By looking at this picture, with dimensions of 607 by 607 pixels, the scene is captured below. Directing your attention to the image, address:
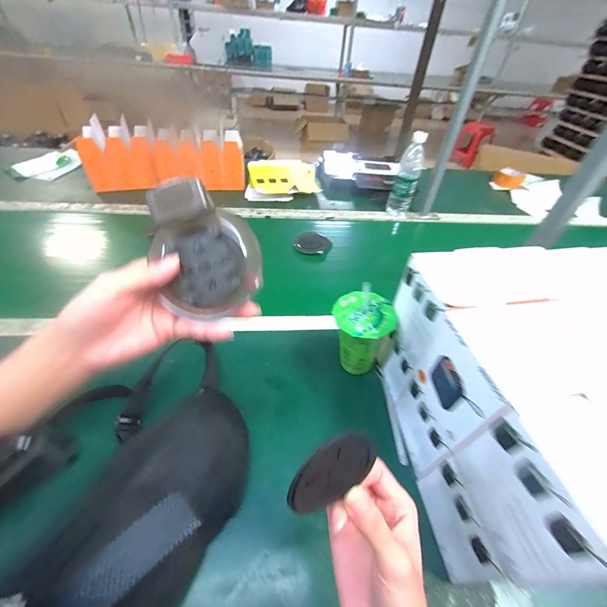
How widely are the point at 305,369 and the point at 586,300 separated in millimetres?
369

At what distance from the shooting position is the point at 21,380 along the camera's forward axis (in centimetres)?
20.4

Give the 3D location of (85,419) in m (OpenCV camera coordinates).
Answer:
(-0.289, 0.154, 0.379)

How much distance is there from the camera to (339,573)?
210 millimetres

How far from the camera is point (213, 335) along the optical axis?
0.728 feet

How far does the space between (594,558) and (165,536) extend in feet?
1.084

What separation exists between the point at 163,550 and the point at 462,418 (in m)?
0.310

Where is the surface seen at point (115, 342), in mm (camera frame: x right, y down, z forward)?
(-147, 30, 223)

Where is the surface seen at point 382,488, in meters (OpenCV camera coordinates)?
(0.059, 0.137, 0.211)

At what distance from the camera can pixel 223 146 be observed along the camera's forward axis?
0.792 metres

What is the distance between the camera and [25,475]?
0.215 meters

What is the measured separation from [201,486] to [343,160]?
1035 mm

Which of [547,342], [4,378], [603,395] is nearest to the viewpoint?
[4,378]

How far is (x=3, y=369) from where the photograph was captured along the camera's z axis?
0.659 ft

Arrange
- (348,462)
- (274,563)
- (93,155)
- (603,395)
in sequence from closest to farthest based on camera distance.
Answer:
1. (348,462)
2. (603,395)
3. (274,563)
4. (93,155)

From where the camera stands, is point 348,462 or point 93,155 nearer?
point 348,462

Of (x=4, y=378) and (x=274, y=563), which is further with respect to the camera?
(x=274, y=563)

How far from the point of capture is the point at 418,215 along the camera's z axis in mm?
856

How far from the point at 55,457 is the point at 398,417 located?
38.4cm

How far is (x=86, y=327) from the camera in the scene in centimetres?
20.5

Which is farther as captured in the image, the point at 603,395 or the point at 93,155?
the point at 93,155

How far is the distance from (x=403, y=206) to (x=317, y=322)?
51.8 centimetres

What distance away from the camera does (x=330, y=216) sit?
2.748 ft
